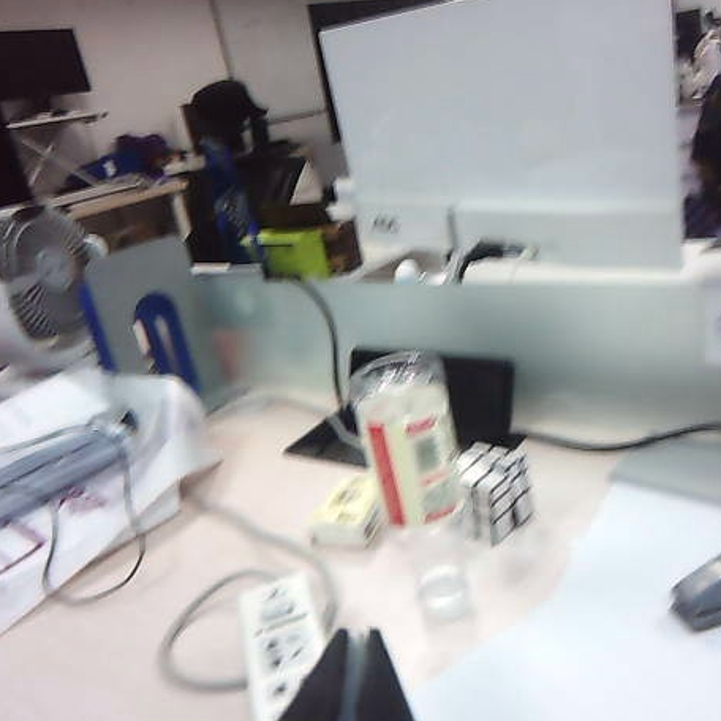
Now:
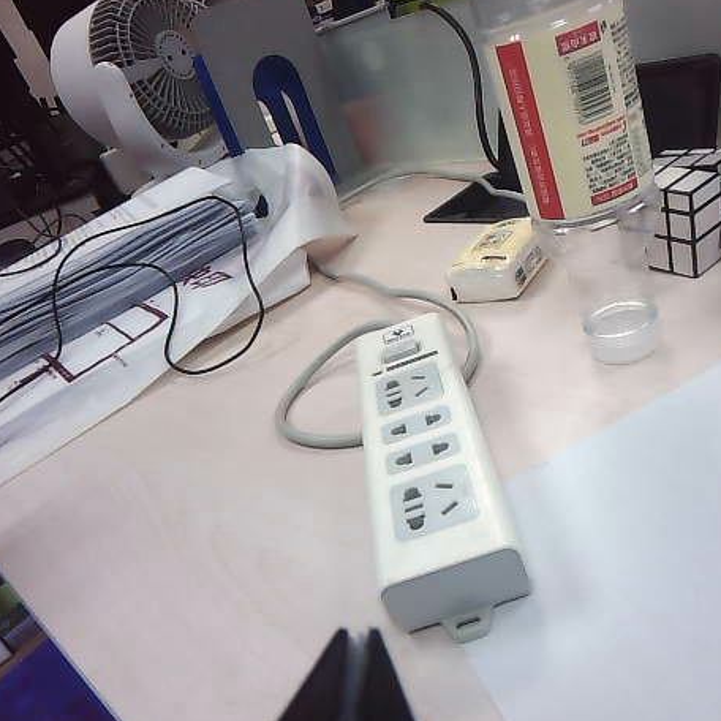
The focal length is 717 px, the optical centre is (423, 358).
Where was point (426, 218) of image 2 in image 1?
[285, 451]
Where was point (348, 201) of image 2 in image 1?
[213, 419]
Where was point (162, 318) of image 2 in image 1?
[39, 544]
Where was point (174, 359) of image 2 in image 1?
[52, 588]
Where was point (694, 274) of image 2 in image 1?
[493, 543]
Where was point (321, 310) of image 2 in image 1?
[193, 541]
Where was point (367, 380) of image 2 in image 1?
[251, 637]
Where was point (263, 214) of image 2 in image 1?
[133, 430]
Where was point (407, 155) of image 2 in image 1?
[266, 377]
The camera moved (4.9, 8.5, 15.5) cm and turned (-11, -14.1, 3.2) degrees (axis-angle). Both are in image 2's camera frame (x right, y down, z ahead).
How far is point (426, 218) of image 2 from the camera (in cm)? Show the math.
Same point in image 1: (285, 451)
Lens distortion: small
Corrected for the turn = (285, 451) rotated by (11, 14.1, -3.2) degrees = (465, 314)
Disparity in y = 314 − 218 = 96 px
Pixels from centre = 314 − 358 = -44 px
Depth = (focal length × move down − pixels from centre × move ahead) / disparity = (717 × 8.5 − (-44) × 15.5) / 96 = (6094.5 − (-682)) / 96 = 6776.5 / 96 = 70.6 cm
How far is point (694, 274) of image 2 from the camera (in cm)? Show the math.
Same point in image 1: (493, 543)
Lens distortion: small
Corrected for the turn = (493, 543) rotated by (11, 14.1, -3.2) degrees = (682, 398)
Disparity in y = 398 − 274 = 124 px
Pixels from centre = 398 − 358 = 40 px
Depth = (focal length × move down − pixels from centre × move ahead) / disparity = (717 × 8.5 − 40 × 15.5) / 124 = (6094.5 − 620) / 124 = 5474.5 / 124 = 44.1 cm
